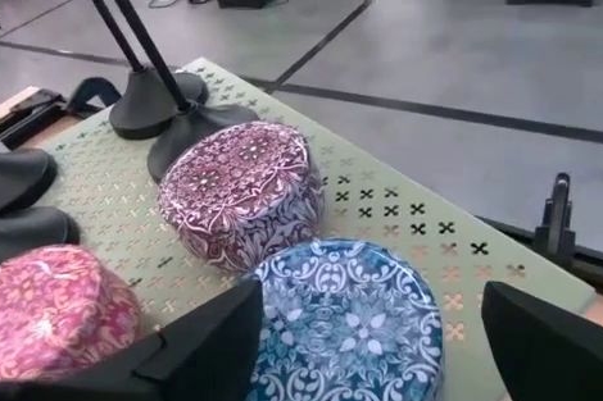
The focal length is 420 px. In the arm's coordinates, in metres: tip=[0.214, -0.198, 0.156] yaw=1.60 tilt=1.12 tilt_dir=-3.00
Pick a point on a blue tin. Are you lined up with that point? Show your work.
Blue tin: pixel (340, 338)
Where the gripper would land if lowered vertically: (378, 298)
Gap right in the picture ≈ -0.009 m
Gap up in the picture ≈ -0.011 m
Picture right, in the arm's axes = (cos(yaw), sin(yaw)) = (cos(1.60), sin(1.60)) = (-0.029, 1.000)
Picture up, in the arm's axes = (-sin(yaw), cos(yaw)) = (-1.000, -0.029)
Move = gap right × picture right + gap up × picture up = -0.009 × (-0.029, 1.000) + (-0.011) × (-1.000, -0.029) = (0.011, -0.009) m
Target = tip + move = (0.214, -0.198) + (0.011, -0.009) = (0.225, -0.207) m
Distance to move = √(0.011² + (-0.009)²) = 0.014 m
Lined up (within 0.02 m)? 0.014 < 0.02, so yes
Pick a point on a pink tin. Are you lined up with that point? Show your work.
Pink tin: pixel (26, 314)
Where the gripper would land if lowered vertically: (378, 298)
Gap right in the picture ≈ -0.109 m
Gap up in the picture ≈ 0.006 m, ignoring height (the point only appears below the landing spot because of the viewpoint)
Picture right, in the arm's axes = (cos(yaw), sin(yaw)) = (cos(1.60), sin(1.60)) = (-0.029, 1.000)
Picture up, in the arm's axes = (-sin(yaw), cos(yaw)) = (-1.000, -0.029)
Move = gap right × picture right + gap up × picture up = -0.109 × (-0.029, 1.000) + 0.006 × (-1.000, -0.029) = (-0.003, -0.109) m
Target = tip + move = (0.214, -0.198) + (-0.003, -0.109) = (0.211, -0.307) m
Distance to move = √((-0.003)² + (-0.109)²) = 0.109 m
Lined up (within 0.02 m)? 0.109 ≥ 0.02, so no
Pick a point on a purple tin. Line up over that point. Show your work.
Purple tin: pixel (239, 192)
Where the gripper would land if lowered vertically: (378, 298)
Gap right in the picture ≈ -0.046 m
Gap up in the picture ≈ 0.048 m
Picture right, in the arm's axes = (cos(yaw), sin(yaw)) = (cos(1.60), sin(1.60)) = (-0.029, 1.000)
Picture up, in the arm's axes = (-sin(yaw), cos(yaw)) = (-1.000, -0.029)
Move = gap right × picture right + gap up × picture up = -0.046 × (-0.029, 1.000) + 0.048 × (-1.000, -0.029) = (-0.047, -0.047) m
Target = tip + move = (0.214, -0.198) + (-0.047, -0.047) = (0.167, -0.245) m
Distance to move = √((-0.047)² + (-0.047)²) = 0.066 m
Lined up already (within 0.02 m)? 0.066 ≥ 0.02, so no
